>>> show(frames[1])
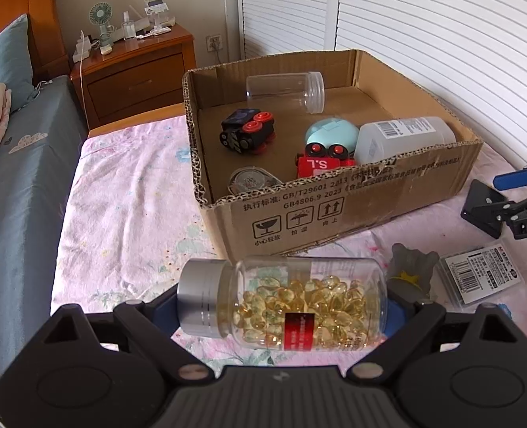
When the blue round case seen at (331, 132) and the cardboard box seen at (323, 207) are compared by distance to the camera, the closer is the cardboard box.
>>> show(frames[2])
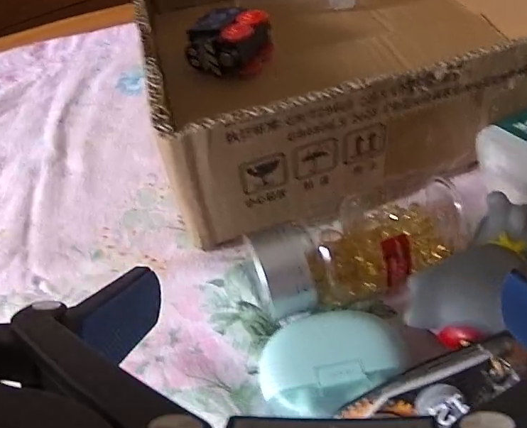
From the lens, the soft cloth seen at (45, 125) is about 34.1 centimeters away.
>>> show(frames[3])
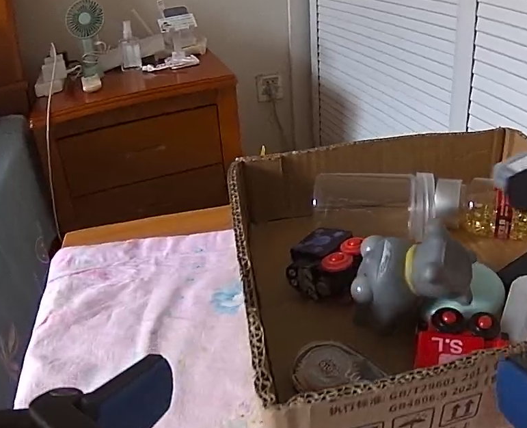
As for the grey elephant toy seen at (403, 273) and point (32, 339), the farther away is point (32, 339).
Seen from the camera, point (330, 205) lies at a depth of 36.5 centimeters.
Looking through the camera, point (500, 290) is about 27.1 centimeters away.
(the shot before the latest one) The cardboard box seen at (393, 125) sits 23.7 centimeters from the camera.
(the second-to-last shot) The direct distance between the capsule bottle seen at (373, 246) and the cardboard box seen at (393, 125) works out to 6.1 centimeters.
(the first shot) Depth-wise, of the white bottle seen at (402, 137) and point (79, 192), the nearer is the white bottle seen at (402, 137).
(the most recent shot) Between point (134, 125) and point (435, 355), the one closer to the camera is point (435, 355).
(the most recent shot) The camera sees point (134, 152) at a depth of 113.4 centimeters.
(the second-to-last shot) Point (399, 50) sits 33.6 centimeters from the camera.
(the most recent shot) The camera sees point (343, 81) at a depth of 137.0 centimeters.
